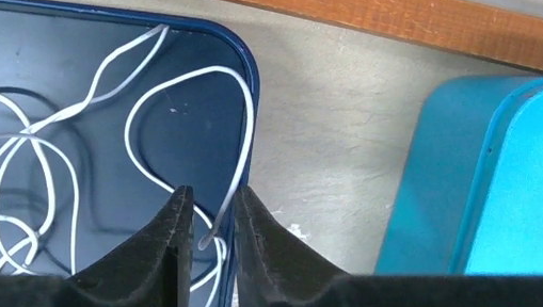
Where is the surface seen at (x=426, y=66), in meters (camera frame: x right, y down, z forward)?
(0.069, -0.040, 0.219)

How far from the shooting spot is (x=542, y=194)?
23.6cm

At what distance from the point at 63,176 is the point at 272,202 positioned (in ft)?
0.316

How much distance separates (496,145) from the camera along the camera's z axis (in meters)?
0.168

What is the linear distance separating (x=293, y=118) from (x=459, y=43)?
0.241ft

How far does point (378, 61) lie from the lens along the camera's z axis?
0.705 ft

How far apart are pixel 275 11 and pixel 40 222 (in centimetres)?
14.0

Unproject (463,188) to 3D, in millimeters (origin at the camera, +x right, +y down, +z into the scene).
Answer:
(70, 13, 179)

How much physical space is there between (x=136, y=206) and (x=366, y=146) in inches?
4.32

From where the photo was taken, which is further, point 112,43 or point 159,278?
point 112,43

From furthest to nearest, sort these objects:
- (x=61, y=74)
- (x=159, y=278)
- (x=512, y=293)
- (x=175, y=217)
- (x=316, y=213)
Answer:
1. (x=316, y=213)
2. (x=61, y=74)
3. (x=175, y=217)
4. (x=159, y=278)
5. (x=512, y=293)

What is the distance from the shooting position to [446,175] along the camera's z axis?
19.2 cm

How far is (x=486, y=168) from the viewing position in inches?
6.71

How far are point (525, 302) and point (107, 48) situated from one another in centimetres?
19.0

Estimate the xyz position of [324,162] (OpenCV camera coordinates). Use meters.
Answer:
(0.024, 0.004, 0.220)

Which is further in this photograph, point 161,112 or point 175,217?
point 161,112

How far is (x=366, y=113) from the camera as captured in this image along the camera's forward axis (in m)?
0.218

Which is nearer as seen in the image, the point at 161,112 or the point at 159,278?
the point at 159,278

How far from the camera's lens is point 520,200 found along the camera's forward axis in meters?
0.235

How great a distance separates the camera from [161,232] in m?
0.100

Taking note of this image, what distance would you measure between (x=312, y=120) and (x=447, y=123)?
56mm

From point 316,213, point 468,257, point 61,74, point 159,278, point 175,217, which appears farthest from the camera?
point 316,213

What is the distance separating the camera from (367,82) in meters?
0.216
